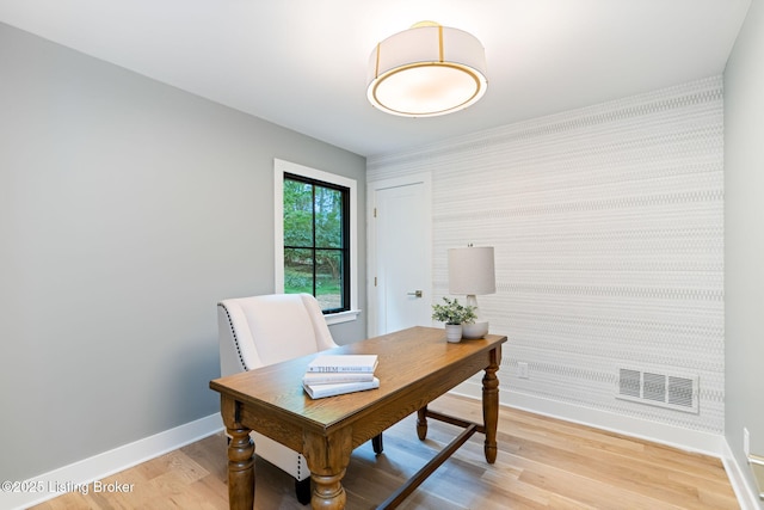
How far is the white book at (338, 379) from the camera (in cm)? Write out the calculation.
Edge pixels: (302, 378), (374, 378)
True span ~ 26.6 cm
Span in the image = 374 - 302 = 72 px
Focal length ~ 370 px
Depth = focal length * true span / span in the image = 370 * 26.6 / 72 = 136.7 cm
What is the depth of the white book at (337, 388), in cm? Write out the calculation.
Edge pixels: (304, 392), (379, 384)
True span ~ 27.2 cm
Span in the image = sqrt((379 - 304)**2 + (392 - 384)**2) = 75 px
Depth = focal length * true span / span in the image = 370 * 27.2 / 75 = 134.2 cm
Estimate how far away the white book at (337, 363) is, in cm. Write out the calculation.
Edge pixels: (308, 363), (377, 363)
True span ~ 26.4 cm
Span in the image = 377 - 308 = 69 px
Depth = focal length * true span / span in the image = 370 * 26.4 / 69 = 141.6 cm
